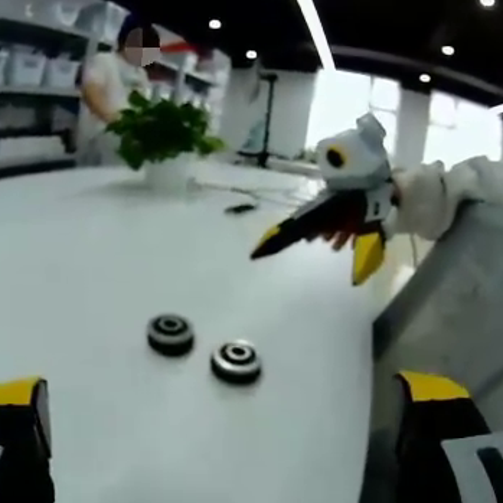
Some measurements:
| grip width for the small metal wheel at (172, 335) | 1.6 inches |
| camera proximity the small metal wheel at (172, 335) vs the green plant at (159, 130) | the small metal wheel |
